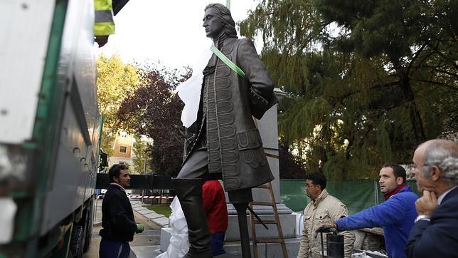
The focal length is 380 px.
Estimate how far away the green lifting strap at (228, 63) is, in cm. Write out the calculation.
Edge pixels: (210, 46), (246, 78)
Physical size: about 37.2 cm
Size in the image = sqrt((246 - 210)^2 + (78 - 46)^2) = 48 px
Distance = focal length * physical size / size in the image = 380 * 37.2 / 48 = 294.5 cm
